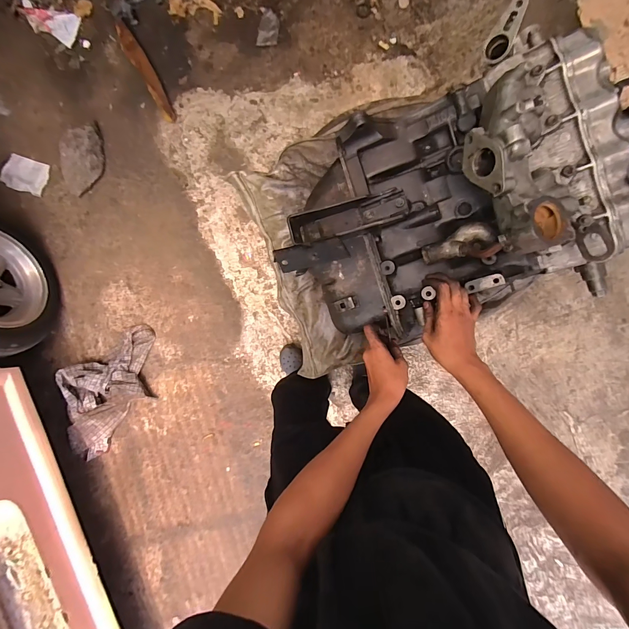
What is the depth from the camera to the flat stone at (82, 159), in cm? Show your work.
Opposite edges: (81, 125), (81, 196)
Physical size across the line of sight ≈ 27.6 cm
Size in the image = 196 - 125 = 71 px
Focal length ≈ 320 px
Distance from the camera = focal length · physical size / size in the image = 320 · 27.6 / 71 = 124.4 cm
